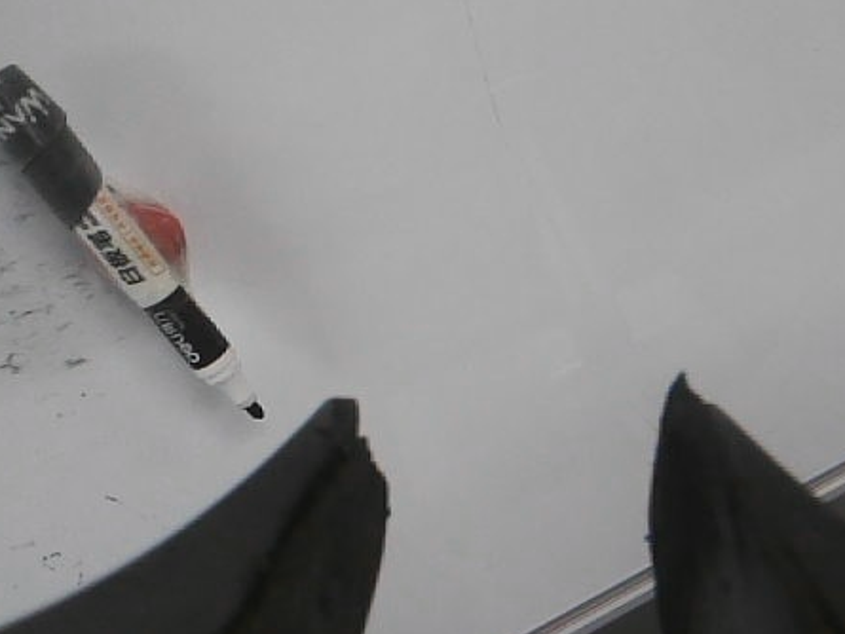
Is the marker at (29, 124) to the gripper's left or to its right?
Left
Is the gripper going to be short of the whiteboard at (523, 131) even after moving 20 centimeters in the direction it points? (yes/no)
Yes
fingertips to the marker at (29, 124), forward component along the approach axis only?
6.7 inches
